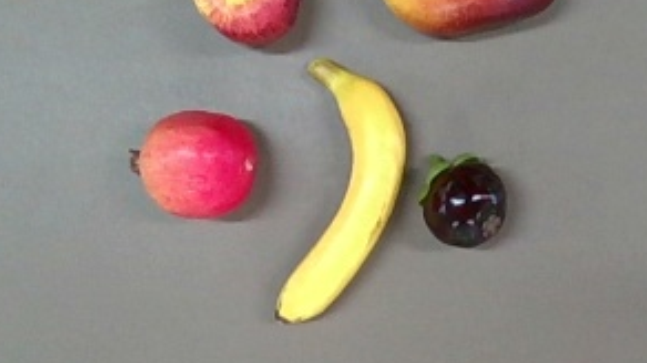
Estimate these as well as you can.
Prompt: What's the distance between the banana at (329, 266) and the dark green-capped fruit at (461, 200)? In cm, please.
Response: 10.7 cm

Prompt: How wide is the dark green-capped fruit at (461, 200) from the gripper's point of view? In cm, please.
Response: 5.8 cm

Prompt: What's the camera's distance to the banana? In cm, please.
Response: 61.3 cm

